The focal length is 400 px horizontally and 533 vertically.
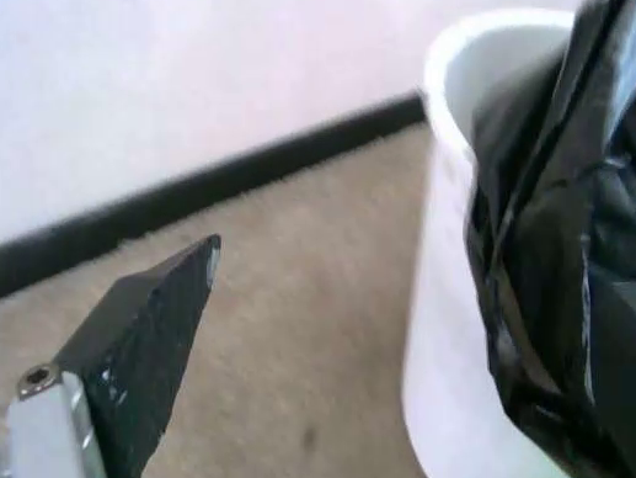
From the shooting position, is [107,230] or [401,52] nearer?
[107,230]

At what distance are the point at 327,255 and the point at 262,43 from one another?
228mm

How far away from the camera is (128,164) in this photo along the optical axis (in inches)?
20.11

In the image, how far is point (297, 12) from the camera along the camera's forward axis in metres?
0.536

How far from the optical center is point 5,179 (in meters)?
0.448

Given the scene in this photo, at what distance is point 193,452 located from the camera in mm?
394

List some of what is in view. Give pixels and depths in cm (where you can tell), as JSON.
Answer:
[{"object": "bin", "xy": [454, 360], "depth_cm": 29.1}, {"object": "bag", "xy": [554, 259]}]

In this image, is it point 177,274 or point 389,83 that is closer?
point 177,274

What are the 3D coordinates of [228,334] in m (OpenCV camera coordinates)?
(-0.105, 0.084, 0.475)

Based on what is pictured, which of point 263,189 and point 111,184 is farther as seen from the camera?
point 263,189

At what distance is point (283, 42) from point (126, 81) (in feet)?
0.656

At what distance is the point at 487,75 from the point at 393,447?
279mm

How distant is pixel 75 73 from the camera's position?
437 millimetres

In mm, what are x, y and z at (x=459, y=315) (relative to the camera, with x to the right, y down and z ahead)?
(99, 40, 273)

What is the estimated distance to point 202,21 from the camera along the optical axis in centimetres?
48.0

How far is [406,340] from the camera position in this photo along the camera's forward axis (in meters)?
0.476

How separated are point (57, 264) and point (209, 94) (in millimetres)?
247

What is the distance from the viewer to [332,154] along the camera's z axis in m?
0.674
